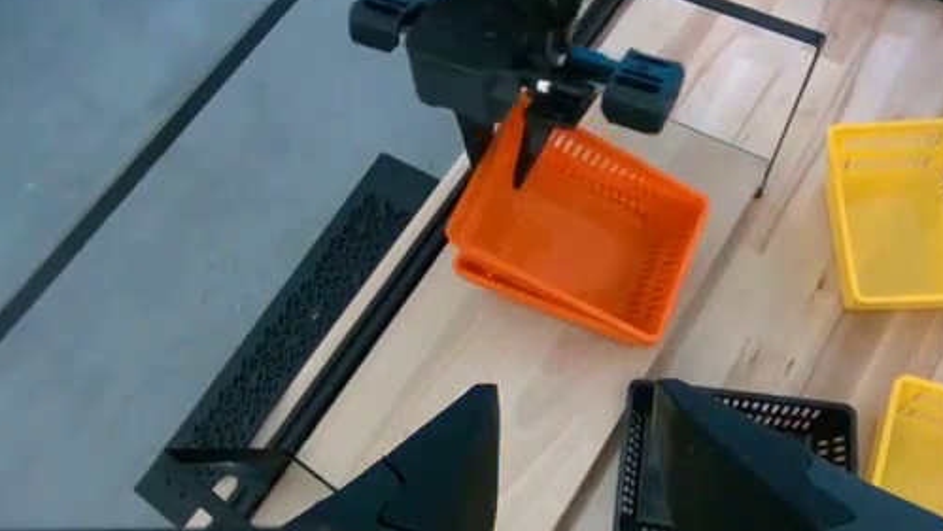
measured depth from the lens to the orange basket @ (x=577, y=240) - 49.2 cm.
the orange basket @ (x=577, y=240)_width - 16.4 cm.
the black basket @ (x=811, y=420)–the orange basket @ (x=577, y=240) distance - 22.0 cm.
